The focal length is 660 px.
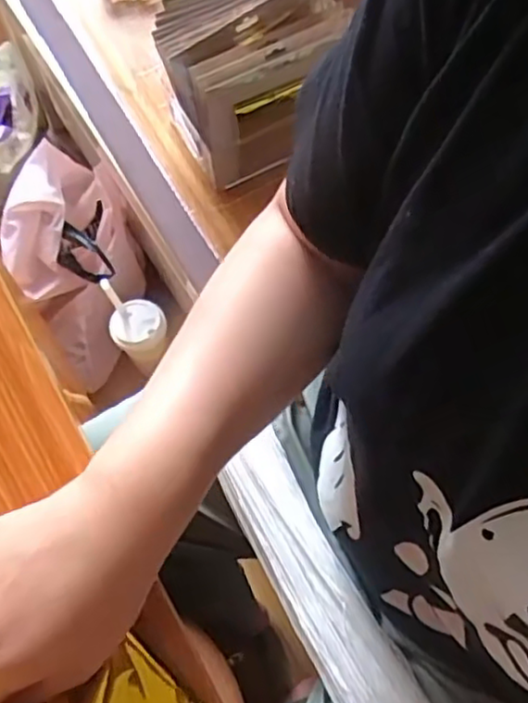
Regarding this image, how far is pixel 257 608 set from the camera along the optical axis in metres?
1.000

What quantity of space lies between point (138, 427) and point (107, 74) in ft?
2.444

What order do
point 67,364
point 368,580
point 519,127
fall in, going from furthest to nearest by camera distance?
point 67,364
point 368,580
point 519,127

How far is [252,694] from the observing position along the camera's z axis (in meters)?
0.986

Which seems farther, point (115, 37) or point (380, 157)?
point (115, 37)

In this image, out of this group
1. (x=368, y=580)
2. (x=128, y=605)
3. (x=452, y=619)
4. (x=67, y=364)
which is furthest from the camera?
(x=67, y=364)

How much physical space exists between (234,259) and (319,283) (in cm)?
5.6

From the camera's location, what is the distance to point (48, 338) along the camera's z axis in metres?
1.097

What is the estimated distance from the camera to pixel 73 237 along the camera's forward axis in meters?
1.081

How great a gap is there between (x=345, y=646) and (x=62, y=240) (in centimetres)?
79.2

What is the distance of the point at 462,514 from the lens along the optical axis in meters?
0.294

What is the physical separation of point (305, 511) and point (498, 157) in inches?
15.02

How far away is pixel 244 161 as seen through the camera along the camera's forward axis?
2.759ft

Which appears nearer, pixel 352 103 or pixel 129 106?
pixel 352 103

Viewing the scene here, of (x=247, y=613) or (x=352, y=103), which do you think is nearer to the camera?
(x=352, y=103)

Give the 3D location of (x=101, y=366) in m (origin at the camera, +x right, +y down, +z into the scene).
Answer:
(-0.282, 0.028, 1.155)

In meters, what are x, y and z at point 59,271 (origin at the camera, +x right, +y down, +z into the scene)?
(-0.327, -0.125, 1.079)

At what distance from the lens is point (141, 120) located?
2.981ft

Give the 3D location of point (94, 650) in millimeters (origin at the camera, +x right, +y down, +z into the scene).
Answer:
(-77, 138, 297)

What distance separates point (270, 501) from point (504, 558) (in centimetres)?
29.6

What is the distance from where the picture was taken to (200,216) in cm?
82.7

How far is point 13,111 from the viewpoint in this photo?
1.145 metres
